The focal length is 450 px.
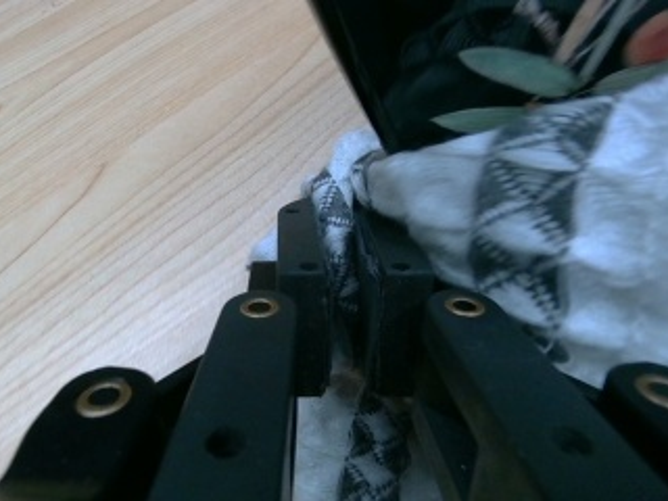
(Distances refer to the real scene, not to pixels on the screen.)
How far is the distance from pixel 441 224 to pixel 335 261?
26mm

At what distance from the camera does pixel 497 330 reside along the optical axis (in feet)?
0.229

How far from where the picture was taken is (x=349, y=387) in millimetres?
100

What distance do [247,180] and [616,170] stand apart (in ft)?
0.353

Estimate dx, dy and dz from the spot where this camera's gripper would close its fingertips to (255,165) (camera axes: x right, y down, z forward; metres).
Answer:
(-0.024, -0.025, 0.048)

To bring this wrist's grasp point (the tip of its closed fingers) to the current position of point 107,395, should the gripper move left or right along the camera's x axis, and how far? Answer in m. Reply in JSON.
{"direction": "left", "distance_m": 0.028}

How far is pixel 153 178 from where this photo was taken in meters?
0.156

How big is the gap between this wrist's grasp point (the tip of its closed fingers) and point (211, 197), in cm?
5.9

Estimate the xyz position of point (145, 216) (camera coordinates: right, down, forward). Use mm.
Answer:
(-64, -12, 148)

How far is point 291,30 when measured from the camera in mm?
188

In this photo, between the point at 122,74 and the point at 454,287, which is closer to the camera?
the point at 454,287

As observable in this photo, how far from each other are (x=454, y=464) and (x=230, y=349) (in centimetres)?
3.7

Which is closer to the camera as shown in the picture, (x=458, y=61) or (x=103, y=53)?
(x=458, y=61)

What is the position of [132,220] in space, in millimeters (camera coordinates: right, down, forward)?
(-68, -10, 148)

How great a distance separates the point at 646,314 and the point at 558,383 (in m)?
0.026

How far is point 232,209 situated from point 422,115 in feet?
0.263

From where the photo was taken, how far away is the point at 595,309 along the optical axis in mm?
75

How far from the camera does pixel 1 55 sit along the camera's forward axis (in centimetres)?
19.3

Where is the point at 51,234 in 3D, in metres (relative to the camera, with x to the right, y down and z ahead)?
(-0.096, -0.005, 0.147)

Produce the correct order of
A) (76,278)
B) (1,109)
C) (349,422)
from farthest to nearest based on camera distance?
1. (1,109)
2. (76,278)
3. (349,422)

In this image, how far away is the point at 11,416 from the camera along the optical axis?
11.9 centimetres

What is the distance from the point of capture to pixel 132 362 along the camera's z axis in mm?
125

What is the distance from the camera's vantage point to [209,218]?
14.7cm

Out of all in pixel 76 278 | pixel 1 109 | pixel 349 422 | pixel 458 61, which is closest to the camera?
pixel 458 61

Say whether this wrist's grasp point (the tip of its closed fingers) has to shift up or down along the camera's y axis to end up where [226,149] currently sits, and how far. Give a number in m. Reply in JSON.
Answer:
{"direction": "up", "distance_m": 0.032}

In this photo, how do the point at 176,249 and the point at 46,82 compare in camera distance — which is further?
the point at 46,82
